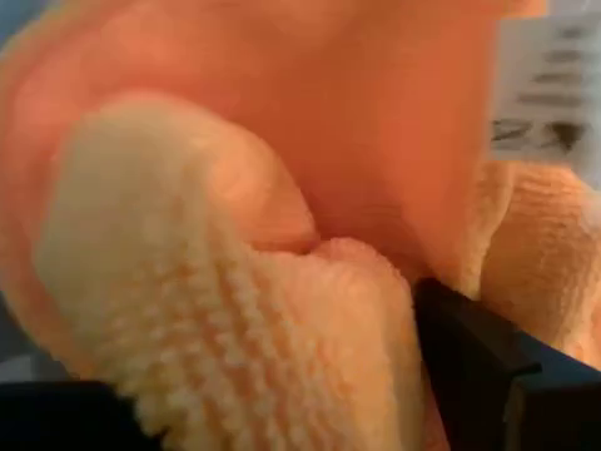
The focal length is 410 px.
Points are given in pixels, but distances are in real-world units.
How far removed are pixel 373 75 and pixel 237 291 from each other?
0.077 metres

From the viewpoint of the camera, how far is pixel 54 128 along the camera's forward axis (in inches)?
3.41

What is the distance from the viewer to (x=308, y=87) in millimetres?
112

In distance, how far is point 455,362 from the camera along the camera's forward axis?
76 millimetres

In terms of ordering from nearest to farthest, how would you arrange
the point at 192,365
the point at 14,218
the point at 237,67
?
the point at 192,365, the point at 14,218, the point at 237,67

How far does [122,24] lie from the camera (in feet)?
0.310

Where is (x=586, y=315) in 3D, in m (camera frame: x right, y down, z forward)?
(0.072, 0.023, 0.094)

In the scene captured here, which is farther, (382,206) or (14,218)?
(382,206)

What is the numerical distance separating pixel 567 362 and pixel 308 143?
79 mm

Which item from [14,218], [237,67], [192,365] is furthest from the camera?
[237,67]

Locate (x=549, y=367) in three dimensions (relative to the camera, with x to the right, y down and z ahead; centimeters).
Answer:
(3.8, 2.2, 5.7)

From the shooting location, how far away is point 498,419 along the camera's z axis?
0.192 feet

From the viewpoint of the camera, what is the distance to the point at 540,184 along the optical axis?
0.333 ft

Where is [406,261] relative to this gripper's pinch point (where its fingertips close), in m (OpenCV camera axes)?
(0.004, -0.010, -0.003)

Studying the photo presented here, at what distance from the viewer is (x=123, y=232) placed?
6.7 centimetres

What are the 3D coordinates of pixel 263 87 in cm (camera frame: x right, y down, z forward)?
(-0.9, -3.7, 11.0)

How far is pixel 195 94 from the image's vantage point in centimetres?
10.4

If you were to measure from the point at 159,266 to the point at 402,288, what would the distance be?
0.173 feet

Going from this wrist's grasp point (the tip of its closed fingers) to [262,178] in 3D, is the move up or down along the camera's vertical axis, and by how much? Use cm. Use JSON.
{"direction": "up", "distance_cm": 2.9}

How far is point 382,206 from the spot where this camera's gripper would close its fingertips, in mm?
24

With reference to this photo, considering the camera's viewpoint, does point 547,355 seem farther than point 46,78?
No

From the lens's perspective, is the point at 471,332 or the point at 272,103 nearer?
the point at 471,332

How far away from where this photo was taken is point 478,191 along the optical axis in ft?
0.333

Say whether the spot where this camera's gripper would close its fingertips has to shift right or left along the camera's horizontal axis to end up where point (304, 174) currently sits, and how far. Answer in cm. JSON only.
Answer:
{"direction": "left", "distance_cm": 2.2}

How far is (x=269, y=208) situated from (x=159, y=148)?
0.095ft
